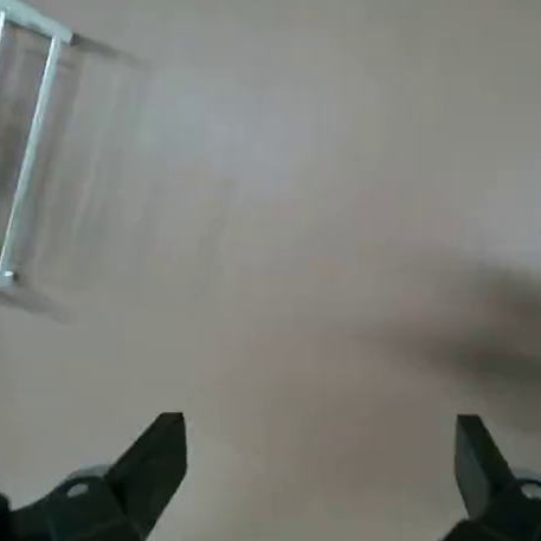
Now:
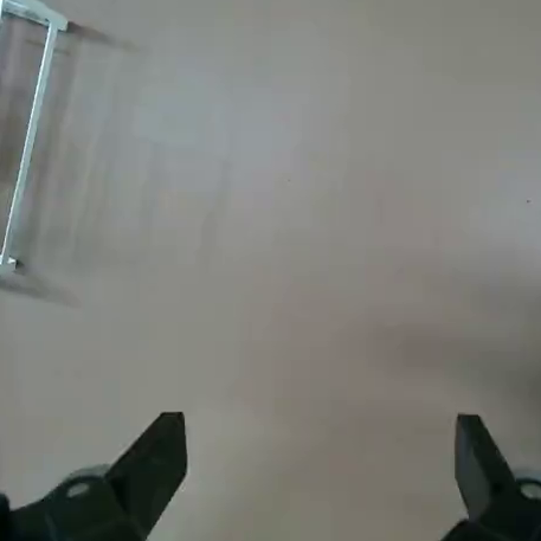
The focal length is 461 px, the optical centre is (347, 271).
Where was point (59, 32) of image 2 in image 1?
[63, 44]
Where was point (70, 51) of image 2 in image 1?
[74, 64]
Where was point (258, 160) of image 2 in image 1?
[261, 179]
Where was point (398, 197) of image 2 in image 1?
[404, 220]
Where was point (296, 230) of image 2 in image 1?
[298, 251]
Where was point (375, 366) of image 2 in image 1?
[375, 391]
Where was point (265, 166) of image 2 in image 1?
[268, 185]
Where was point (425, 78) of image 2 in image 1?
[436, 99]
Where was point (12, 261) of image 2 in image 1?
[10, 274]
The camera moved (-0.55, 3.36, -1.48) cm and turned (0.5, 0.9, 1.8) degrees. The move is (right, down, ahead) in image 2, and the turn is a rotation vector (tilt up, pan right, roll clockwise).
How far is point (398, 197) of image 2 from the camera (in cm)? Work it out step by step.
Same point in image 1: (404, 220)
Lens distortion: small
Corrected for the turn = (404, 220) rotated by (-0.5, -0.9, -1.8) degrees = (395, 223)
Disparity in y = 223 - 197 = 26 px
Pixels from centre = 223 - 271 = -48 px
Depth = (focal length * move down - pixels from centre * move ahead) / disparity = (461 * 3.36 - (-48) * (-1.48)) / 26 = (1548.96 - 71.04) / 26 = 1477.92 / 26 = 56.8 cm
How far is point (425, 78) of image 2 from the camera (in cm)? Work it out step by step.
Same point in image 1: (436, 99)
Lens distortion: small
Corrected for the turn = (436, 99) rotated by (-0.5, -0.9, -1.8) degrees = (423, 101)
Disparity in y = 101 - 78 = 23 px
Pixels from centre = 101 - 271 = -170 px
Depth = (focal length * move down - pixels from centre * move ahead) / disparity = (461 * 3.36 - (-170) * (-1.48)) / 23 = (1548.96 - 251.6) / 23 = 1297.36 / 23 = 56.4 cm
